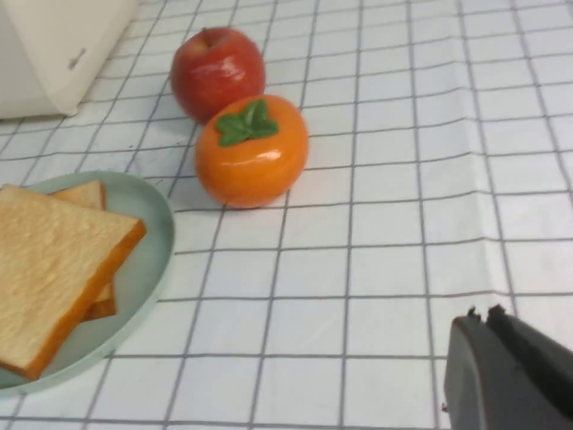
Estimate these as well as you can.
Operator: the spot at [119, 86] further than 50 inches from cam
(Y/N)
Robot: N
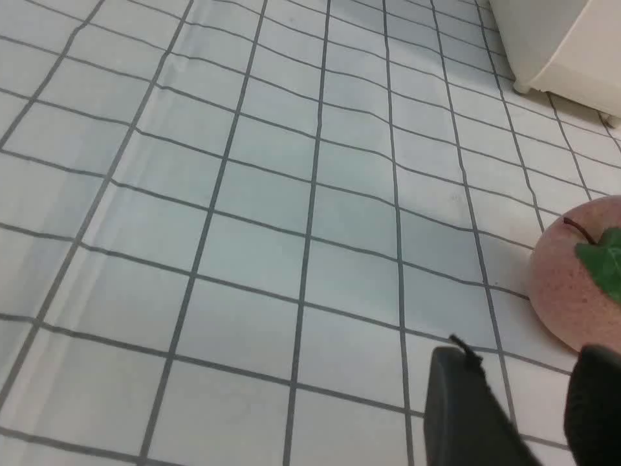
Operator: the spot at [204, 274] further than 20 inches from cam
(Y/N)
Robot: N
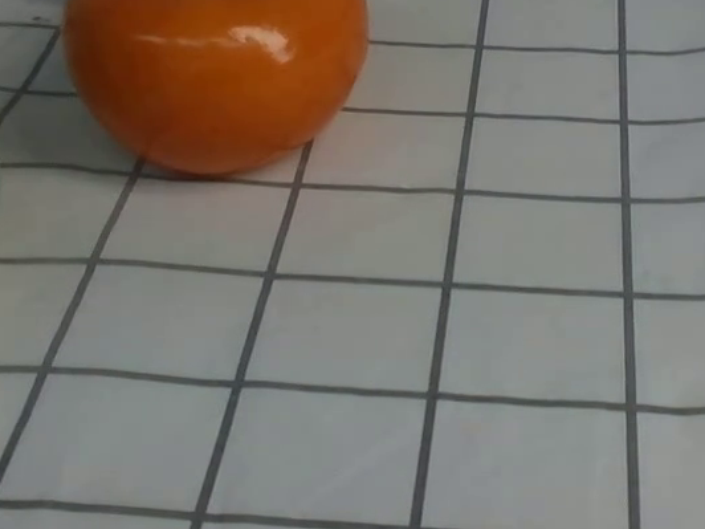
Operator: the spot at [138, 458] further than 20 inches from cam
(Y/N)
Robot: N
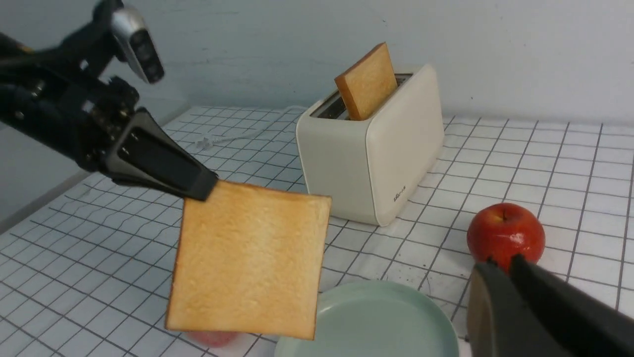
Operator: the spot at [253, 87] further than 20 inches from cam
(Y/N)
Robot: Y
